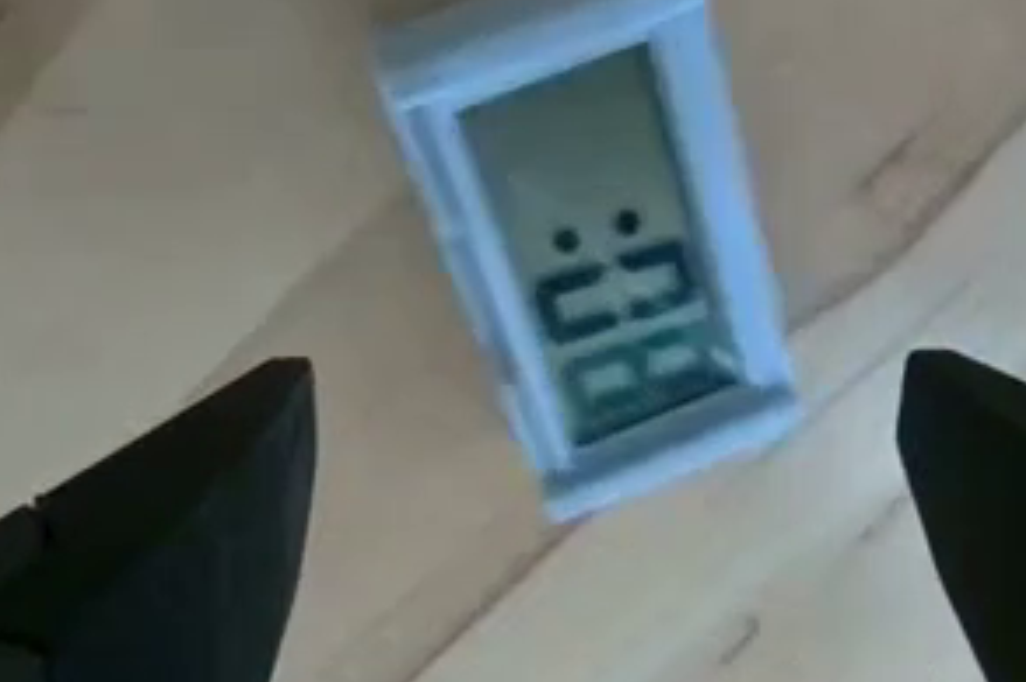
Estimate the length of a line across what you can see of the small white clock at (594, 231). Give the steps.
Physical size: about 3.5 cm
Edge pixels: (455, 284), (744, 176)
Size in the image = sqrt((744 - 455)^2 + (284 - 176)^2) = 309 px
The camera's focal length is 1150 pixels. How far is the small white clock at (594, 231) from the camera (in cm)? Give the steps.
Distance = focal length * physical size / size in the image = 1150 * 3.5 / 309 = 13.0 cm
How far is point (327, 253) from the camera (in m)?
0.136
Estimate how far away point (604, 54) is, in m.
0.119
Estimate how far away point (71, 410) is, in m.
0.137
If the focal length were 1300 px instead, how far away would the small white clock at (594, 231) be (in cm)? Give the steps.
Distance = focal length * physical size / size in the image = 1300 * 3.5 / 309 = 14.7 cm
